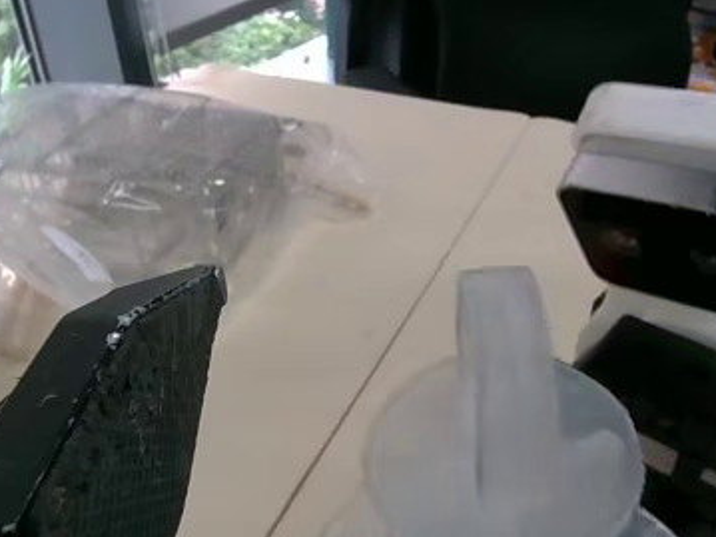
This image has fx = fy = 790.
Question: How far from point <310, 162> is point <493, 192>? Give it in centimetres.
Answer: 14.4 cm.

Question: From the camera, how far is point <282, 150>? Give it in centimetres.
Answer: 55.8 cm.

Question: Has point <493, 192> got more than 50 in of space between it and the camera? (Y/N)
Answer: N.

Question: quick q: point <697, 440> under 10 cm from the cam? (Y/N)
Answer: N.

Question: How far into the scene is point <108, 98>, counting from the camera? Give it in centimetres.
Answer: 52.1 cm.

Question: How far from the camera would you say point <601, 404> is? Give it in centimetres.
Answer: 11.0 cm.

